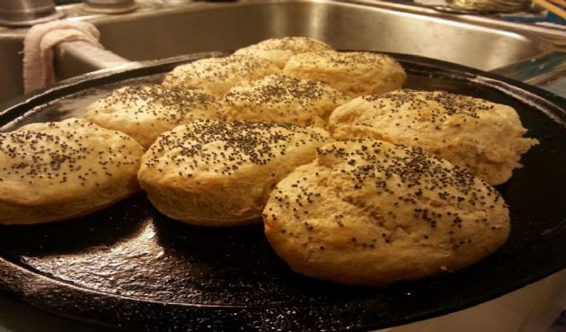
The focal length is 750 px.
The length of the biscuit located at <382, 214> is about 8.0 centimetres.
The biscuit located at <382, 214> sits 24.3 centimetres from the camera.
